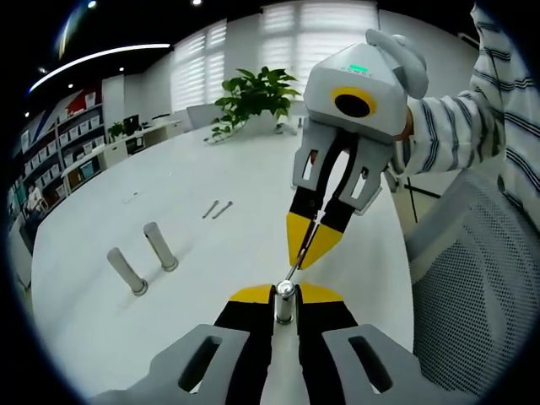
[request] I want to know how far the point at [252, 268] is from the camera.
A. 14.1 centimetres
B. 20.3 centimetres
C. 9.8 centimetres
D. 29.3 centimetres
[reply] B
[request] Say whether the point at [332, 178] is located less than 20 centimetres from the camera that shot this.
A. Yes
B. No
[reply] B
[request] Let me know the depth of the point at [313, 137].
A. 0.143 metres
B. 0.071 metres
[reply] A
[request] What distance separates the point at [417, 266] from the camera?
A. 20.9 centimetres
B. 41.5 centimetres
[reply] A
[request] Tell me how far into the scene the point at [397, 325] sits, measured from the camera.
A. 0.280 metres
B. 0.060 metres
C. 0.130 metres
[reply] C
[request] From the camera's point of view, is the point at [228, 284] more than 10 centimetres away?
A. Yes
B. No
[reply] A
